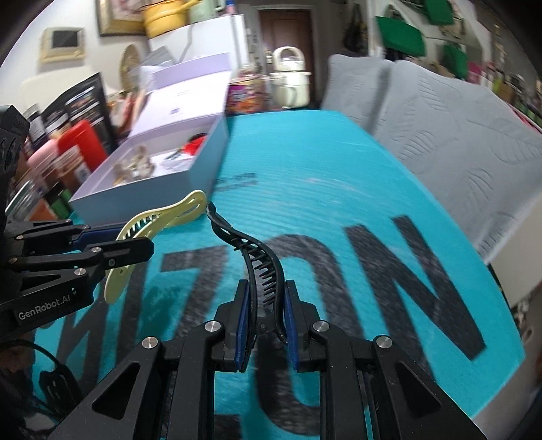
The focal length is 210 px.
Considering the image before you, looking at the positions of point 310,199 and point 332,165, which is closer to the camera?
point 310,199

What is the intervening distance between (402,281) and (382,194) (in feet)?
0.391

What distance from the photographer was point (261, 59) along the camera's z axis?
2.635 meters

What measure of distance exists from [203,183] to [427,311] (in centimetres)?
26.7

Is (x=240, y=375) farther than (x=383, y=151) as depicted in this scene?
No

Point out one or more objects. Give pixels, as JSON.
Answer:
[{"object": "black clip", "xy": [261, 264]}]

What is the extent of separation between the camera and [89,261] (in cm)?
8.4

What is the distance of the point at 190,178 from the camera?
7.90 inches

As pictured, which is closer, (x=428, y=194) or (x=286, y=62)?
(x=428, y=194)

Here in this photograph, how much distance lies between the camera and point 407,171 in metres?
0.245

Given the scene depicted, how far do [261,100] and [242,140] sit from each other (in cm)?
20.2

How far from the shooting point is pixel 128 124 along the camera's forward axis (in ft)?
1.310

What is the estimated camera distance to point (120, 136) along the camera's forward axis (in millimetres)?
418

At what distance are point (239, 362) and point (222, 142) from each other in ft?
1.109

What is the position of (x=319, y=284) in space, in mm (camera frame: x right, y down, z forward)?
(43, 43, 161)

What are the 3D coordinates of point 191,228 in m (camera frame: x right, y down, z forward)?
(-0.082, -0.002, 0.217)

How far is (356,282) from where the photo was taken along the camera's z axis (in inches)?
6.18

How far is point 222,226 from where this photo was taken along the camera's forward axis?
0.127 m
